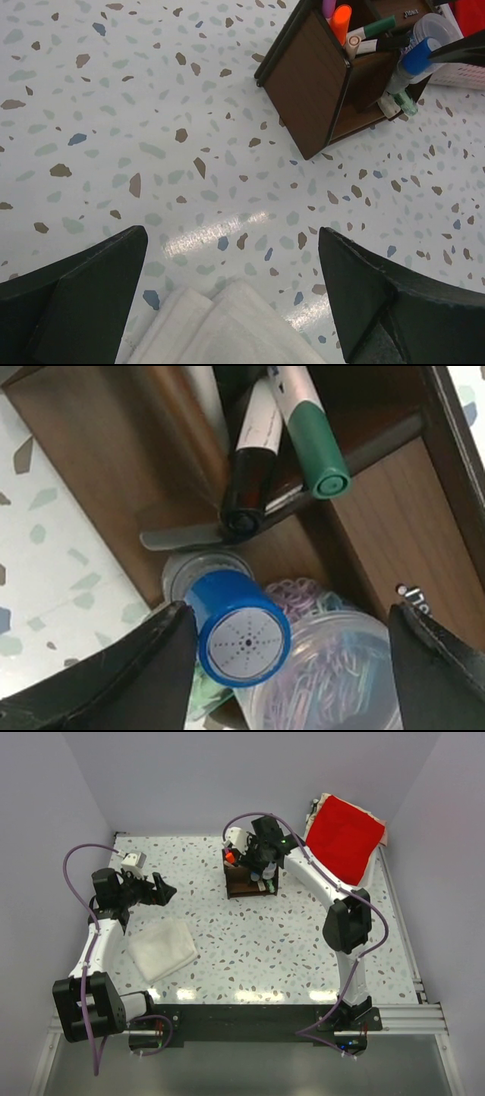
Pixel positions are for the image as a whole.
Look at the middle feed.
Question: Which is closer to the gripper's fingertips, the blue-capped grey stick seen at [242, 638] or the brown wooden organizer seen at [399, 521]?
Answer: the blue-capped grey stick

